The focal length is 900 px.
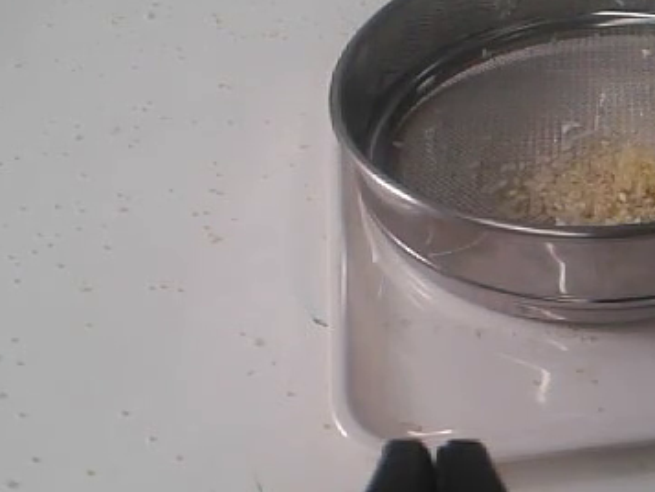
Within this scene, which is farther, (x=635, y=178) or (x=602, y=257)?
(x=635, y=178)

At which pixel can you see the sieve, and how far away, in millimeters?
(604,259), 273 millimeters

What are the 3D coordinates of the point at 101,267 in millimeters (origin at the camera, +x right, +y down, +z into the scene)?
(-90, 9, 375)

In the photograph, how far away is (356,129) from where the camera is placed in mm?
371

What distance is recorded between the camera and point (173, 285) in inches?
14.18

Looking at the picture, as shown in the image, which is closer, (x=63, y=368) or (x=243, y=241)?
(x=63, y=368)

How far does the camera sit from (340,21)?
1.669ft

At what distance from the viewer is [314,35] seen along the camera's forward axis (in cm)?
50.0

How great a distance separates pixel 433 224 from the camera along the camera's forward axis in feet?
0.986

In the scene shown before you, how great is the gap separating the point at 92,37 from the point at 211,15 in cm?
6.7

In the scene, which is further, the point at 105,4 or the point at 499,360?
the point at 105,4

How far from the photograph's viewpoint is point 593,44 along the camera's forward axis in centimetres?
43.3

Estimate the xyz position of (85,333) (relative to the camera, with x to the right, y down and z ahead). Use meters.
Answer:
(-0.089, 0.032, 0.346)

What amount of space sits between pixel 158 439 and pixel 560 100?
231 mm

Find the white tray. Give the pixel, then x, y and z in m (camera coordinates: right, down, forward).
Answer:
[604, 391], at (0.091, 0.048, 0.288)

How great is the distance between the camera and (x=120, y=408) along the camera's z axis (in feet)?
1.037

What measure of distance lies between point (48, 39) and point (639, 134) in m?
0.336

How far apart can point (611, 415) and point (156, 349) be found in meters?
0.162

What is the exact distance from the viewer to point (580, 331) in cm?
30.9
